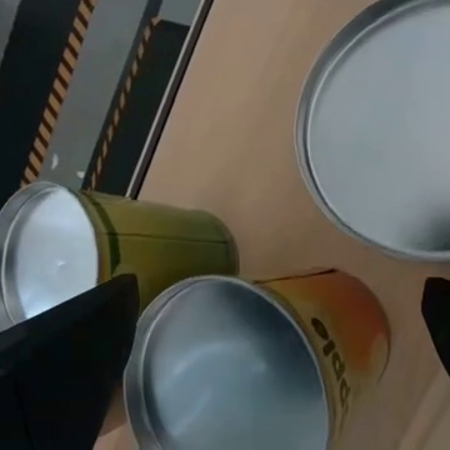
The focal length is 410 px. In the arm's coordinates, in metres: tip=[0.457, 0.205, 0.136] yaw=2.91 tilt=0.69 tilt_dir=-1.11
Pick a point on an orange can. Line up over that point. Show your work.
Orange can: at (251, 363)
Where the gripper would land: (291, 299)
Offset right in the picture ≈ -0.009 m
Offset up in the picture ≈ -0.017 m
Picture right, in the arm's axes = (cos(yaw), sin(yaw)) = (cos(2.91), sin(2.91)) = (-0.973, 0.230)
Picture up, in the arm's axes = (-sin(yaw), cos(yaw)) = (-0.230, -0.973)
Move = offset right · picture right + offset up · picture up = -0.009 · (-0.973, 0.230) + (-0.017) · (-0.230, -0.973) = (0.013, 0.014) m
Target = tip + move = (0.457, 0.205) + (0.013, 0.014) = (0.470, 0.219) m
Length of the move = √(0.013² + 0.014²) = 0.019 m
Already lined up (within 0.02 m)? 0.019 < 0.02, so yes
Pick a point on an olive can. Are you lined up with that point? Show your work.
Olive can: at (64, 250)
Where the gripper would land: (291, 299)
Offset right in the picture ≈ -0.080 m
Offset up in the picture ≈ 0.017 m
Picture right, in the arm's axes = (cos(yaw), sin(yaw)) = (cos(2.91), sin(2.91)) = (-0.973, 0.230)
Picture up, in the arm's axes = (-sin(yaw), cos(yaw)) = (-0.230, -0.973)
Move = offset right · picture right + offset up · picture up = -0.080 · (-0.973, 0.230) + 0.017 · (-0.230, -0.973) = (0.074, -0.035) m
Target = tip + move = (0.457, 0.205) + (0.074, -0.035) = (0.531, 0.170) m
Length of the move = √(0.074² + (-0.035)²) = 0.082 m
Lined up (within 0.02 m)? 0.082 ≥ 0.02, so no
